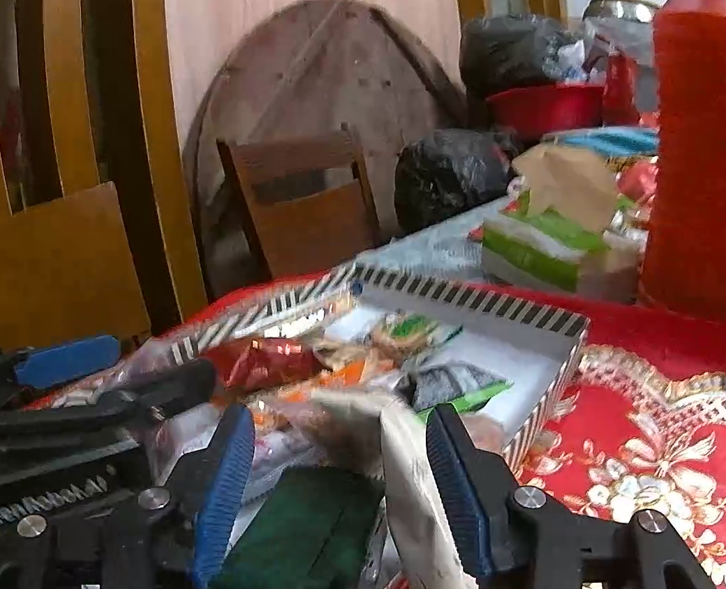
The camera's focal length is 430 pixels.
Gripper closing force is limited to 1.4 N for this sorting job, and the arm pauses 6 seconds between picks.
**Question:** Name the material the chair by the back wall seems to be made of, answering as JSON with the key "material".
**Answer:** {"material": "wood"}

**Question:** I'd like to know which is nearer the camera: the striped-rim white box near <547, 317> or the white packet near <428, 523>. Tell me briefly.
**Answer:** The white packet, by the look of it.

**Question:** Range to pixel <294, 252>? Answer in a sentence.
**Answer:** The camera is 867 millimetres from pixel <294, 252>.

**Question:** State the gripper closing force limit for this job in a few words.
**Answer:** 1.4 N

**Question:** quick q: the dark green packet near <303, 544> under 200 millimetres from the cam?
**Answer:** yes

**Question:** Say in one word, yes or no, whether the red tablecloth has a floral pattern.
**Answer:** Yes

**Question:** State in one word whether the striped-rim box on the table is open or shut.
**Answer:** Open

